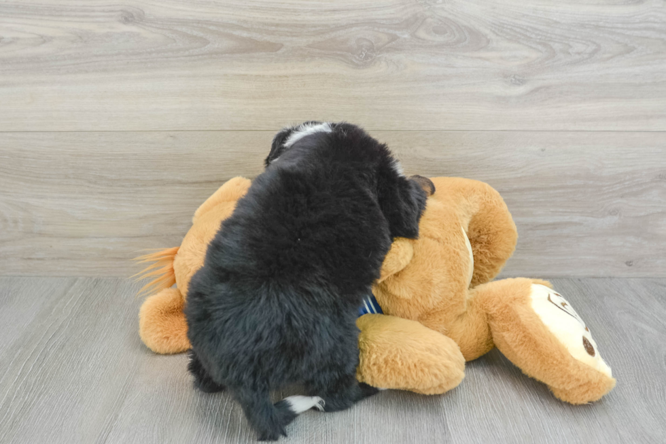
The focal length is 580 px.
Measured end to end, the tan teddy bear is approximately 460 mm.
